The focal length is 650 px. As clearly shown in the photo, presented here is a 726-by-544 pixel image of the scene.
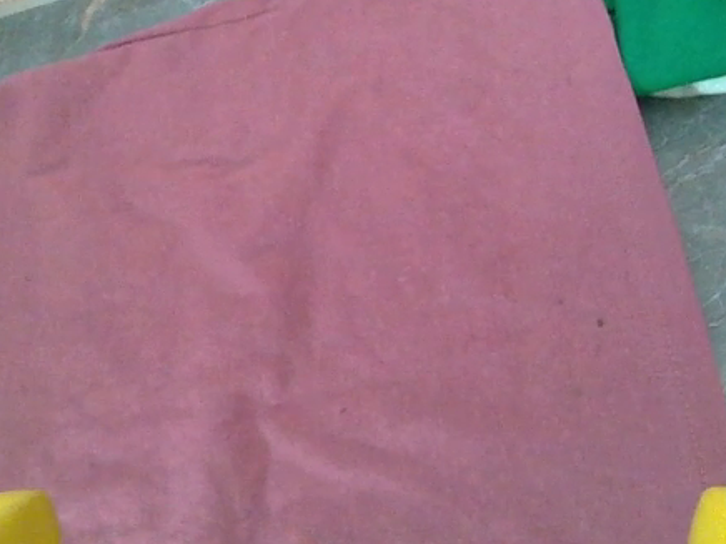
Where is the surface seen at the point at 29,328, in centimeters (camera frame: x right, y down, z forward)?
(-17.2, 2.9, 33.7)

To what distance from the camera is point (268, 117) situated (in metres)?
0.349

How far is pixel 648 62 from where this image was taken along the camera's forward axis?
0.273 m

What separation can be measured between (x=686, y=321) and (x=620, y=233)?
45 mm

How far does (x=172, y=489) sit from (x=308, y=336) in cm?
8.8

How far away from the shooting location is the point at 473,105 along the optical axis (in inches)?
12.50

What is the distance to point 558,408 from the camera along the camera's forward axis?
0.252 meters

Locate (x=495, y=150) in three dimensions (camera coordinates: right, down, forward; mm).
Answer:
(62, -57, 305)

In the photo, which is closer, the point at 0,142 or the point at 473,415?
the point at 473,415

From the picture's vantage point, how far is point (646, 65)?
0.896 ft

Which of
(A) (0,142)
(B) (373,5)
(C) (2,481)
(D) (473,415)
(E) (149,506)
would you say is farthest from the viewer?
(A) (0,142)

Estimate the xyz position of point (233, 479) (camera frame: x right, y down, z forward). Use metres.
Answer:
(-0.055, 0.088, 0.275)

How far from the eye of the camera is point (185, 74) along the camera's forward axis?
1.243 ft

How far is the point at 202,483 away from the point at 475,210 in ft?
0.556

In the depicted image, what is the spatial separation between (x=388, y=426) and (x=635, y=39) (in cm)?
19.5

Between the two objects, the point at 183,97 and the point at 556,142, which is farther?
the point at 183,97

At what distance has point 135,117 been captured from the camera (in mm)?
375

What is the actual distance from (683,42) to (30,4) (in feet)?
1.356

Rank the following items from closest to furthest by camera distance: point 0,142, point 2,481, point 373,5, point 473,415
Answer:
point 473,415
point 2,481
point 373,5
point 0,142

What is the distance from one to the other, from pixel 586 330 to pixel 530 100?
11.7 cm

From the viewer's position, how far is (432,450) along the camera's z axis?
0.259 meters

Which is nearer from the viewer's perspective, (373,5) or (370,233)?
(370,233)

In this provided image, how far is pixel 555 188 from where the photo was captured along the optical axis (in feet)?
0.948
